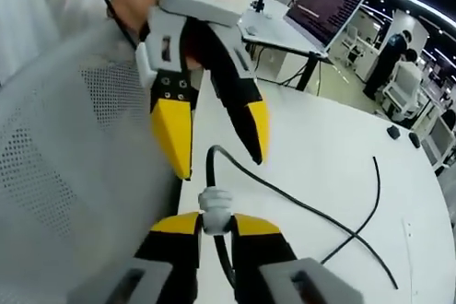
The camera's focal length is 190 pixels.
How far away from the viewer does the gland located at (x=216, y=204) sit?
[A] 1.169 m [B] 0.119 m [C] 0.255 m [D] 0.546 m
B

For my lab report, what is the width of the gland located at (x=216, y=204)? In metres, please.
0.019 m

